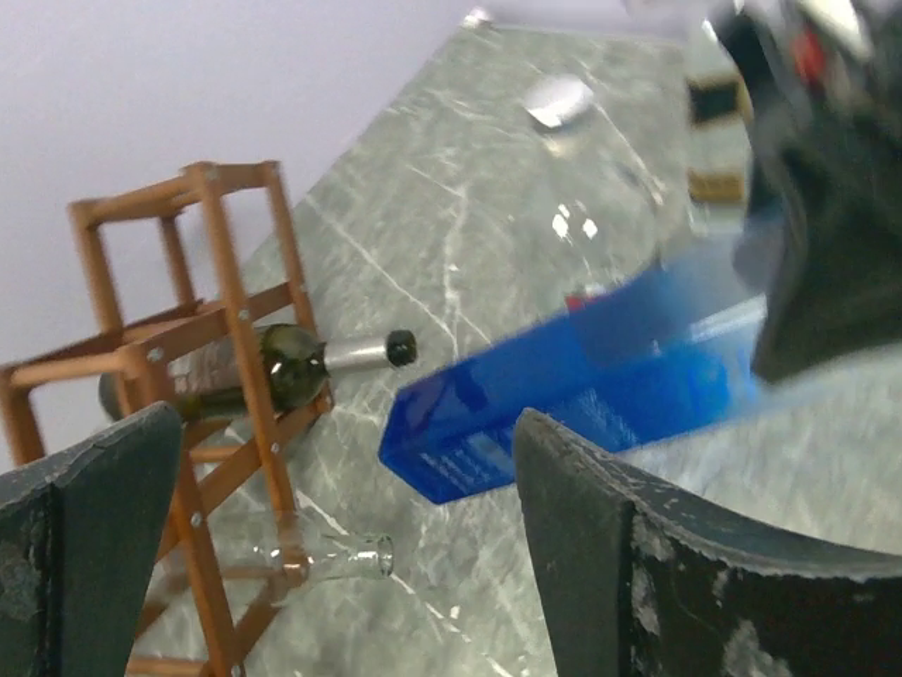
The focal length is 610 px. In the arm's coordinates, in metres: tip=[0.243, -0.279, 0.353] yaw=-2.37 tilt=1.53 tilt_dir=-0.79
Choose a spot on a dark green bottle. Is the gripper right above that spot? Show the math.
Dark green bottle: pixel (283, 366)
Where the gripper would land: (530, 654)
Gap right in the picture: about -0.154 m
Gap up in the picture: about 0.204 m
Picture right, in the arm's axes = (cos(yaw), sin(yaw)) = (cos(-2.37), sin(-2.37)) = (-0.717, -0.697)
Picture up, in the arm's axes = (-sin(yaw), cos(yaw)) = (0.697, -0.717)
Move = gap right * picture right + gap up * picture up = -0.154 * (-0.717, -0.697) + 0.204 * (0.697, -0.717) = (0.253, -0.039) m
Goal = tip + move = (0.243, -0.279) + (0.253, -0.039) = (0.496, -0.318) m
Length of the move = sqrt(0.253^2 + (-0.039)^2) = 0.256 m
Lined up (within 0.02 m)? 0.256 >= 0.02, so no
